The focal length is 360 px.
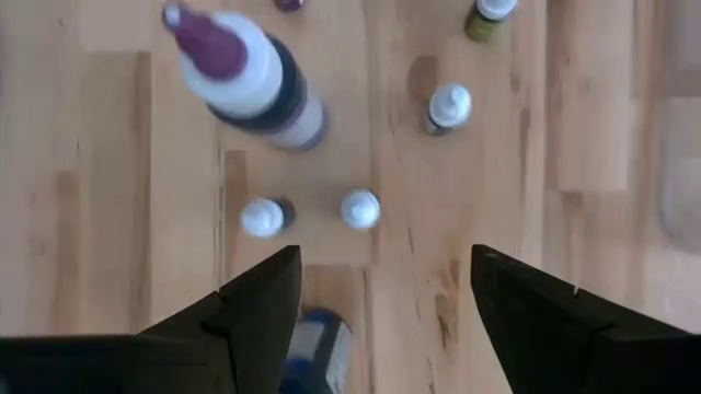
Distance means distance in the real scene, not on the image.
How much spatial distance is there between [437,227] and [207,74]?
13.9 centimetres

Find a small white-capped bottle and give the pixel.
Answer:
(360, 208)

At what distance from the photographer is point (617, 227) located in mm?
189

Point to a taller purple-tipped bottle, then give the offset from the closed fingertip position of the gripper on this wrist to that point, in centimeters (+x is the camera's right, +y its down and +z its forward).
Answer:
[246, 74], offset (-4.2, -5.3, -0.9)

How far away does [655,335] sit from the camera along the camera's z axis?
0.179 feet

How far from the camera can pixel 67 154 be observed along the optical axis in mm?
204

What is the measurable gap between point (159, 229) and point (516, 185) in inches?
7.93

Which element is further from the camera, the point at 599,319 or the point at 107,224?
the point at 107,224

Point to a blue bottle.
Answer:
(323,349)

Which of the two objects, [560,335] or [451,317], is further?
[451,317]

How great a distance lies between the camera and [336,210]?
0.197 meters

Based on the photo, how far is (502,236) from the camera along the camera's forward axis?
19.2cm

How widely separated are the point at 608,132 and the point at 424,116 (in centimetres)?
10.0

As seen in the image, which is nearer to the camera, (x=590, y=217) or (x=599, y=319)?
(x=599, y=319)

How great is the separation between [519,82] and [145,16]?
8.37 inches

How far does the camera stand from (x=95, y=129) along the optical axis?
0.665 feet

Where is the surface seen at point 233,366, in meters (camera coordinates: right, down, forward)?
(-0.021, 0.029, 0.061)

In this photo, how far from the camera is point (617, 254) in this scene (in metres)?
0.189

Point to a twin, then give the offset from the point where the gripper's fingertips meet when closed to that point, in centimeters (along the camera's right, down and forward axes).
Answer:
[264,217], offset (-5.2, -1.0, 5.0)

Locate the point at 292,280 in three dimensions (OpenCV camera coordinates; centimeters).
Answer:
(-1.7, 2.2, 9.3)

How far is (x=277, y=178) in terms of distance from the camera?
0.649 feet
